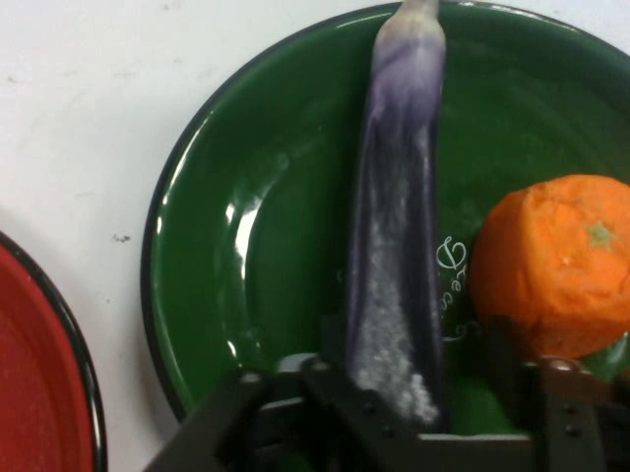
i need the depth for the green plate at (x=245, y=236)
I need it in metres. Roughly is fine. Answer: I'd estimate 0.25 metres.
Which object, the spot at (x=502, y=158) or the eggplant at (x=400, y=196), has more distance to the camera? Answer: That would be the spot at (x=502, y=158).
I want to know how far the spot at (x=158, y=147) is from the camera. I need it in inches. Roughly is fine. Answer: 11 inches.
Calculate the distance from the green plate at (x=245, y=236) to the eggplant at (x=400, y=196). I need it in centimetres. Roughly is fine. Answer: About 7 centimetres apart.
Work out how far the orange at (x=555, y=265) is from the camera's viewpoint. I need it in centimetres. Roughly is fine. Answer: Roughly 19 centimetres from the viewpoint.
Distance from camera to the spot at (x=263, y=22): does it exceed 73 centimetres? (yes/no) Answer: no
